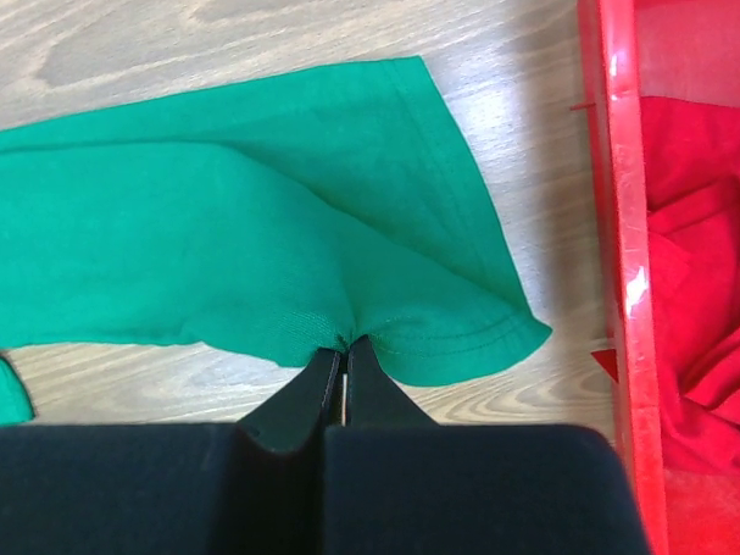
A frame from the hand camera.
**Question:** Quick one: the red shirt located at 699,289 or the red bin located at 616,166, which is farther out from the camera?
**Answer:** red shirt

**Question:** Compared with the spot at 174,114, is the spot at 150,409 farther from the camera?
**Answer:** Yes.

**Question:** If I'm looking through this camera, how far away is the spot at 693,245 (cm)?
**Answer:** 24.1

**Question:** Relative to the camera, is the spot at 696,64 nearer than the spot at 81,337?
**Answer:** Yes.

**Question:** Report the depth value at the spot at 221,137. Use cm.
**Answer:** 28.0

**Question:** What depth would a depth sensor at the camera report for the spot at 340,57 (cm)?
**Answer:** 27.3

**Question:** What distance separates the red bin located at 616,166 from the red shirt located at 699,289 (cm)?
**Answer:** 9.3

